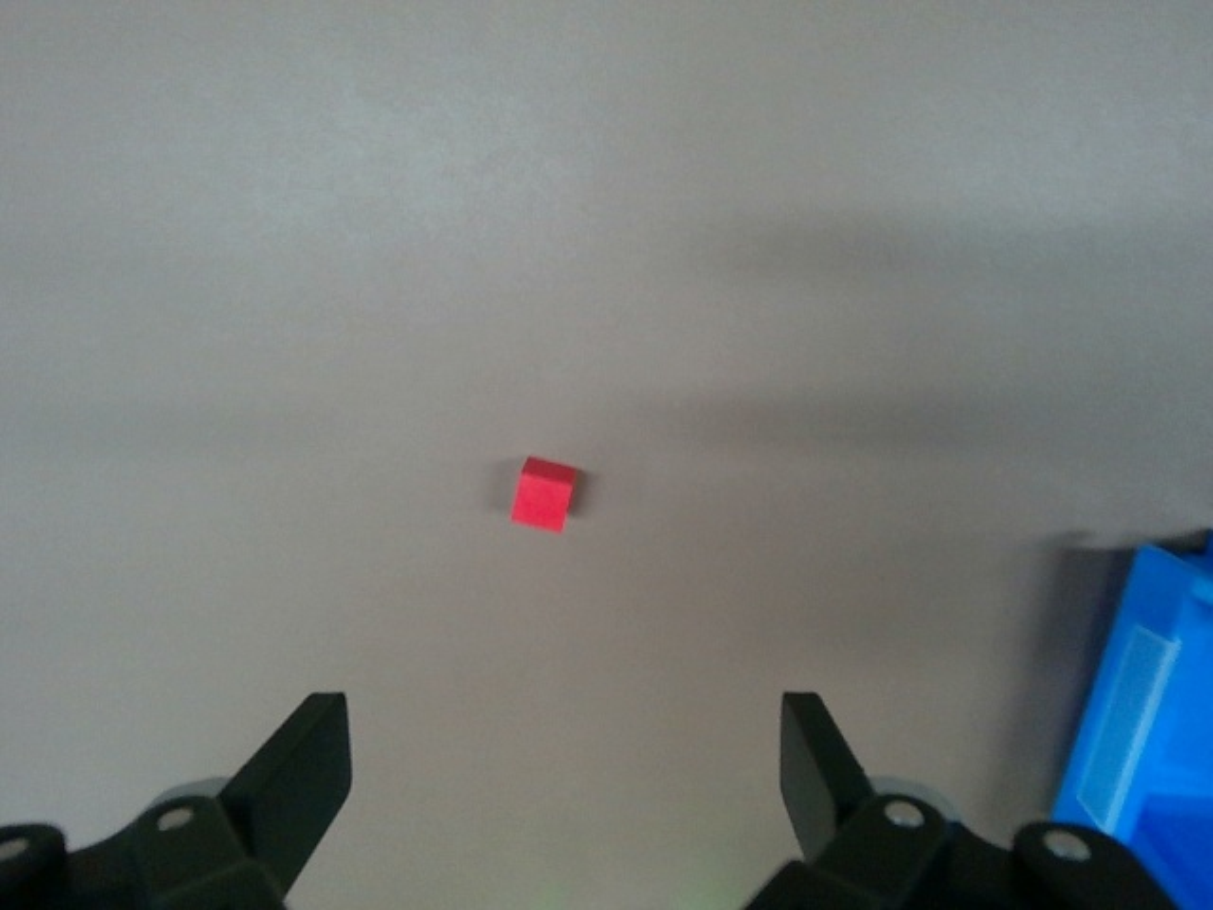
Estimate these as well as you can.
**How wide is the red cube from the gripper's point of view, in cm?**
3.4cm

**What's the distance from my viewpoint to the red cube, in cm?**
46.9cm

